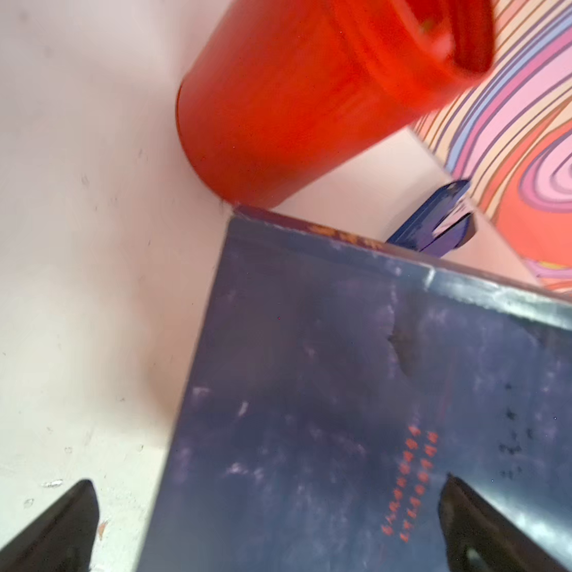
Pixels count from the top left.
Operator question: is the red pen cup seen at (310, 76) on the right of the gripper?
Yes.
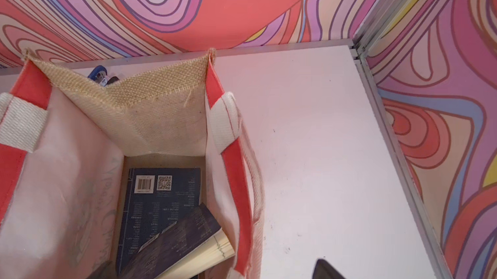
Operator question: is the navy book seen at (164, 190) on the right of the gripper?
No.
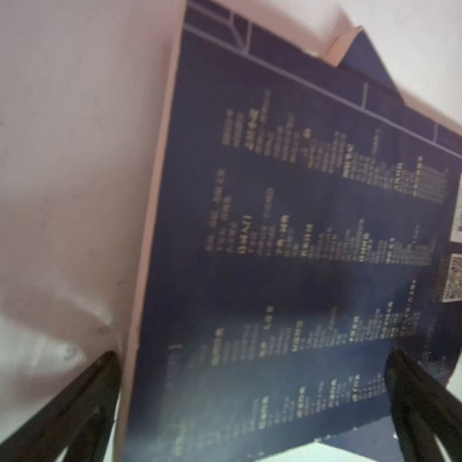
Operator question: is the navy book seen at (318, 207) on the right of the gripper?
Yes.
